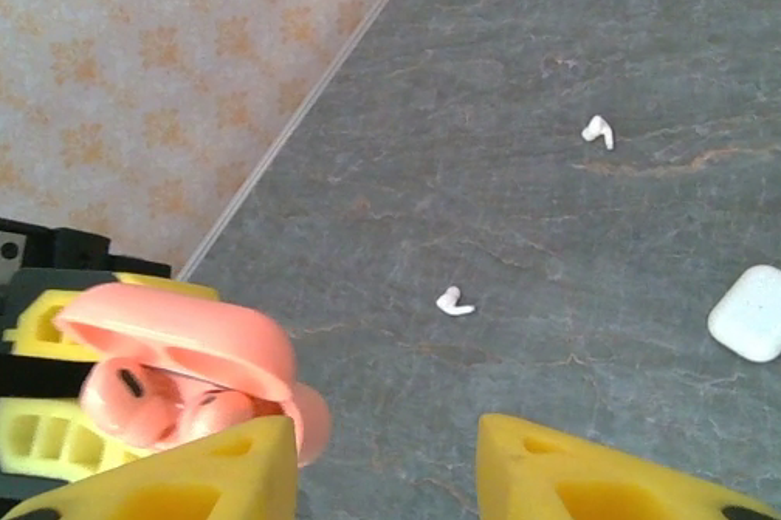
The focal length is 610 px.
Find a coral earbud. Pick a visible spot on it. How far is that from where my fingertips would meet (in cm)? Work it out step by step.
Where the fingertips would meet: pixel (386, 442), depth ≈ 9.3 cm
Coral earbud: pixel (132, 398), depth ≈ 13.9 cm
Forward = object depth - fingertip depth = 13.9 - 9.3 = 4.6 cm
Right of the fingertips ≈ -5.9 cm
Down from the fingertips ≈ 0.7 cm
Total distance = sqrt(forward^2 + right^2 + down^2) = sqrt(4.6^2 + (-5.9)^2 + 0.7^2) = 7.5 cm
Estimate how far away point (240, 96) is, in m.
0.793
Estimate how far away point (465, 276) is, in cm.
52.4
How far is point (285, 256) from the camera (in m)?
0.656
